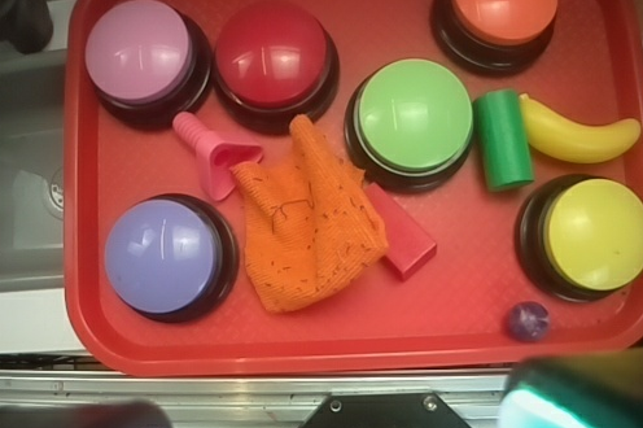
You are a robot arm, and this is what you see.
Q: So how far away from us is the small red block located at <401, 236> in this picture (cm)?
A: 27.3
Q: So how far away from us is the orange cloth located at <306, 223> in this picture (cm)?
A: 26.6
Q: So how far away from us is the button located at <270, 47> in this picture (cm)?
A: 25.6
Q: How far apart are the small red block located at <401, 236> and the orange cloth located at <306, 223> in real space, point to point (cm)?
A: 6.0
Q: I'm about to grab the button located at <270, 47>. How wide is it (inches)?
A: 2.9
